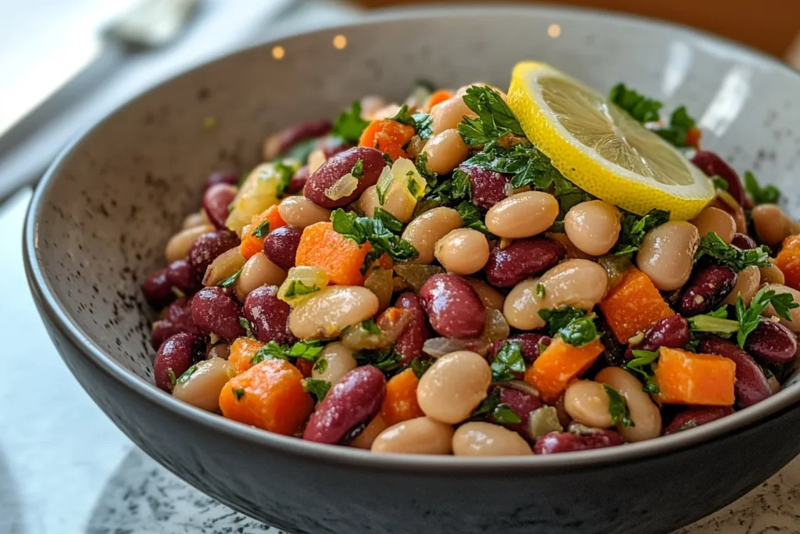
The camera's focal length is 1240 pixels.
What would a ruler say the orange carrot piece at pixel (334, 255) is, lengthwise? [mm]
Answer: 18 millimetres
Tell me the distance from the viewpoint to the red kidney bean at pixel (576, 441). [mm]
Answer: 210 millimetres
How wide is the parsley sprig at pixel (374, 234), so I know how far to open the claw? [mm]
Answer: 13 millimetres
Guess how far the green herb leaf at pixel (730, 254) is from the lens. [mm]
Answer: 238 millimetres
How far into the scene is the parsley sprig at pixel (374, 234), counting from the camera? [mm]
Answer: 237 millimetres
